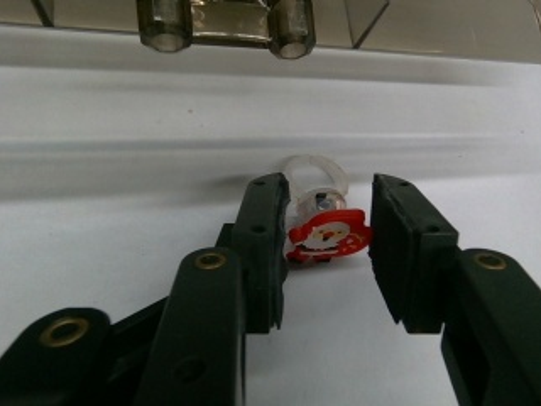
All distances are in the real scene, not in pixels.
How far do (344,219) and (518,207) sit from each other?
8.8 centimetres

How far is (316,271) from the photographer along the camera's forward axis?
11.0 cm

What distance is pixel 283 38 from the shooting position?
0.242 feet

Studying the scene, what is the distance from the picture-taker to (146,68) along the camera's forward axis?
11.6cm

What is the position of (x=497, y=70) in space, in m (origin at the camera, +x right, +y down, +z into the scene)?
(0.097, -0.057, 0.148)

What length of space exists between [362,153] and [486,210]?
0.052m

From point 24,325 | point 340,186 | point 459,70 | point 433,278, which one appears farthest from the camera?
point 459,70

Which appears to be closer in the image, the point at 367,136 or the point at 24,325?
the point at 24,325

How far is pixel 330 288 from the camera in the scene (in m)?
0.109

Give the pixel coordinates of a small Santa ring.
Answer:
(325, 229)

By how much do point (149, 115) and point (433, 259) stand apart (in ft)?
0.289

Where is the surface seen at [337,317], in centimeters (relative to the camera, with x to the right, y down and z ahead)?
(2.0, 3.4, 10.7)

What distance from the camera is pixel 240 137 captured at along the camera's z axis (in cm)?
11.6

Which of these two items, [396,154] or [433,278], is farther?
[396,154]

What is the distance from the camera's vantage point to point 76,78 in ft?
0.363

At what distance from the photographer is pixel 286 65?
127 millimetres

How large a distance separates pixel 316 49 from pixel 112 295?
103mm

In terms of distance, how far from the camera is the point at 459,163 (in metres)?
0.131
